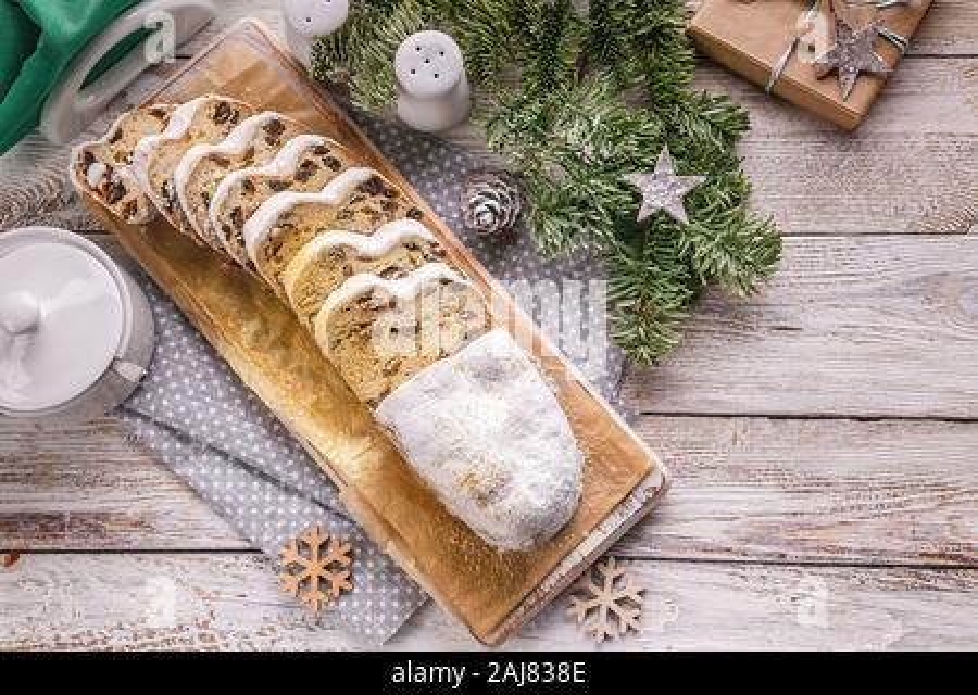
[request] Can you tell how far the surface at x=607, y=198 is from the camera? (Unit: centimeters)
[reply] Around 116 centimeters
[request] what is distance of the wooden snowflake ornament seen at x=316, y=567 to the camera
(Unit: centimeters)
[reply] Around 120 centimeters
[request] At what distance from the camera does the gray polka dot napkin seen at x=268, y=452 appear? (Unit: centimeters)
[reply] Around 121 centimeters
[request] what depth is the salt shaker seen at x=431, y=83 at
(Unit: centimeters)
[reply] Around 115 centimeters
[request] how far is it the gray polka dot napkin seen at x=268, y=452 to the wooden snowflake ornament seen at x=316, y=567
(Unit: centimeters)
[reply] Around 8 centimeters
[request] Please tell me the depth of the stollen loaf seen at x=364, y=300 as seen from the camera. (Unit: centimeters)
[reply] Around 113 centimeters
